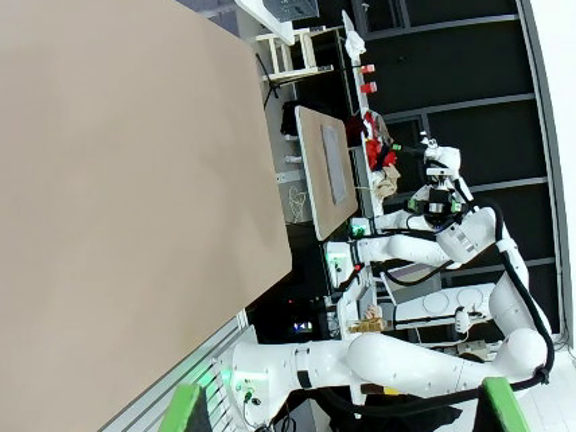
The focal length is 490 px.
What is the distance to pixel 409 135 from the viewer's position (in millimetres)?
4870

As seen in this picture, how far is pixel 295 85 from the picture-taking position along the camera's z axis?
4785 millimetres

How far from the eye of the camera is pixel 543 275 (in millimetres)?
4677

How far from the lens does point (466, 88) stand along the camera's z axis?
15.096ft

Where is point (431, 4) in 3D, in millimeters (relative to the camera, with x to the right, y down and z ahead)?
(1411, -2202, 4556)

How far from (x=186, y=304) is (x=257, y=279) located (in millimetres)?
310

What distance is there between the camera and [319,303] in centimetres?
236.0

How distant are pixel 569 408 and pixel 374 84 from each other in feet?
12.115

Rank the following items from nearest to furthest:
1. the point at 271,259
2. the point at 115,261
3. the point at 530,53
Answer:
the point at 115,261
the point at 271,259
the point at 530,53

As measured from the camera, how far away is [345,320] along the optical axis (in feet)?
7.254

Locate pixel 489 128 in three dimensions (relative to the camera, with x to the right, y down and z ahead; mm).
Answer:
(2014, -920, 4612)

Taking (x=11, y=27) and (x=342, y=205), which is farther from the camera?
(x=342, y=205)

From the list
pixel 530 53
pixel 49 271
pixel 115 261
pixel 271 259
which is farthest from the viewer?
pixel 530 53

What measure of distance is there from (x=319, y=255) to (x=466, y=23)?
11.483 feet

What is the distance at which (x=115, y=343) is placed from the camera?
541 millimetres

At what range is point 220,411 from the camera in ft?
3.325

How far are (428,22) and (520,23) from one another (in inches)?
37.35

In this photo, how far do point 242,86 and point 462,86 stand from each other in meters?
4.086

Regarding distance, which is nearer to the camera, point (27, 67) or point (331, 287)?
point (27, 67)

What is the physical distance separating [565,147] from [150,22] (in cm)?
451.1

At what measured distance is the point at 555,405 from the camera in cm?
374.7

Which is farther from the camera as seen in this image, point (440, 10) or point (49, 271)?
point (440, 10)

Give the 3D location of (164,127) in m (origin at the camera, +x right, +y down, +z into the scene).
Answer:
(-0.194, -0.140, 0.743)
